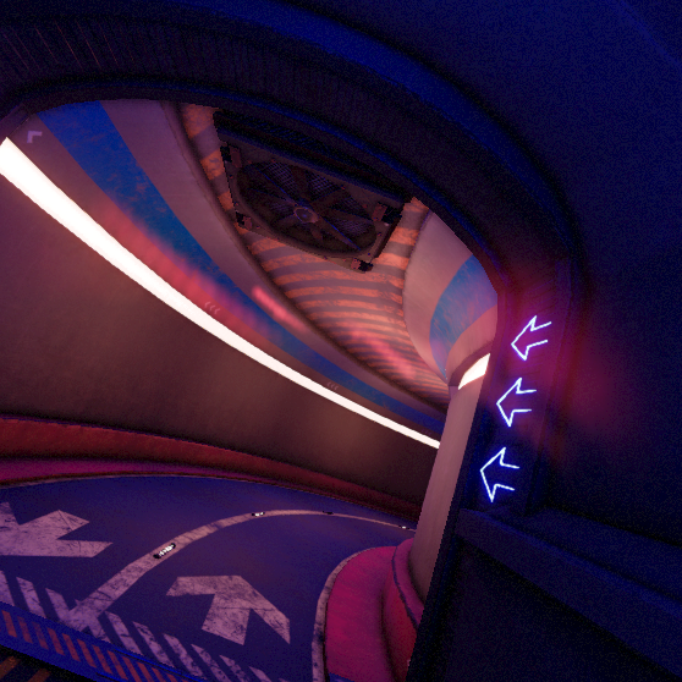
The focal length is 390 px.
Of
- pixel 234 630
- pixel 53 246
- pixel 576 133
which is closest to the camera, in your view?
pixel 576 133

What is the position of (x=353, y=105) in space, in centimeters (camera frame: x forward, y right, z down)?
(885, 28, -545)

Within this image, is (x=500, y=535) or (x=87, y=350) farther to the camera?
(x=87, y=350)

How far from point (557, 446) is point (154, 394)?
62.9 ft

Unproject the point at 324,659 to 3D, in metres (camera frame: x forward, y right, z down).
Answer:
(8.78, -0.39, 6.90)

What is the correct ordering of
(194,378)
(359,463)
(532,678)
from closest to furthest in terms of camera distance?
(532,678) → (194,378) → (359,463)

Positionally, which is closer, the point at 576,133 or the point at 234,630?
the point at 576,133

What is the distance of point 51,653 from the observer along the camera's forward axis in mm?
5840

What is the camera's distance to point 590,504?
5.51 m

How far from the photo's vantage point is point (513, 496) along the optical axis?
6.65m

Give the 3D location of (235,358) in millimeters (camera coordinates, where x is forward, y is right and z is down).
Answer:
(26085, -7186, 1148)

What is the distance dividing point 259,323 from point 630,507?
911 inches

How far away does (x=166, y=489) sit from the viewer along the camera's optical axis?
1693cm

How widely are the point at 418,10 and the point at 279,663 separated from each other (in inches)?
505

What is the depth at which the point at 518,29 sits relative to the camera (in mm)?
6319

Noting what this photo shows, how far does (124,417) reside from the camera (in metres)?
18.7

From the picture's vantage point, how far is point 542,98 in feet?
22.3

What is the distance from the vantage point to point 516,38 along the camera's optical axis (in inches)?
253

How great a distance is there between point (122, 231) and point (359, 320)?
14929mm

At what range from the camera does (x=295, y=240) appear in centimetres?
1553

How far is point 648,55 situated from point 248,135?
8.50 metres

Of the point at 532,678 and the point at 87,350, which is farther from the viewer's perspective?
the point at 87,350

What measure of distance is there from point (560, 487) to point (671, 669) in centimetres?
297
